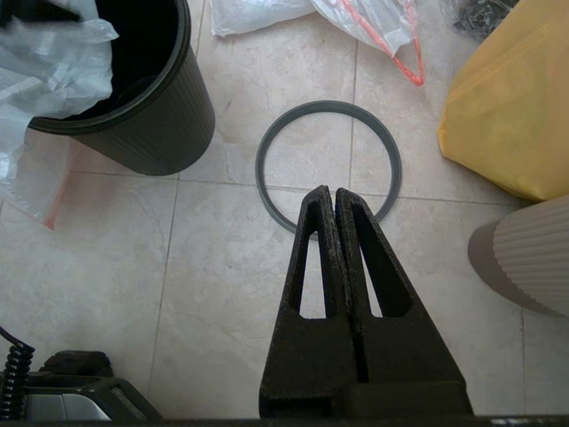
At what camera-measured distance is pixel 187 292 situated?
65.0 cm

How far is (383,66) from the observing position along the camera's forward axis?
0.701m

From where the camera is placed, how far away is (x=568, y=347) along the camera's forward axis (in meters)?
0.603

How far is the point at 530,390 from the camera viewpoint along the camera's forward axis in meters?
0.595

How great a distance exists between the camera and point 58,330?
64.8 centimetres

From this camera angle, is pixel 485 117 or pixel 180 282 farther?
pixel 180 282

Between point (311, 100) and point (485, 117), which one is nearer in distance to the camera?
point (485, 117)

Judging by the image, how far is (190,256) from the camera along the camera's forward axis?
661 mm

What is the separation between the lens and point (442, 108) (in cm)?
68.4

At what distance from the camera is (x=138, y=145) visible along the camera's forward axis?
0.523 metres

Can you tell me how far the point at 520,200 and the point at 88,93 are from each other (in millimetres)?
695

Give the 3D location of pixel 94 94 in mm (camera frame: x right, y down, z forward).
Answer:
(-230, -144, 468)

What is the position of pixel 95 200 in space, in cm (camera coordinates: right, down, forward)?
(-33.3, -2.4, 68.4)

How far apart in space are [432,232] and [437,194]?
69mm

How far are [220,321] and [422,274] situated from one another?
35.3 centimetres

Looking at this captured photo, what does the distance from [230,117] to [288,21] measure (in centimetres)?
22.1
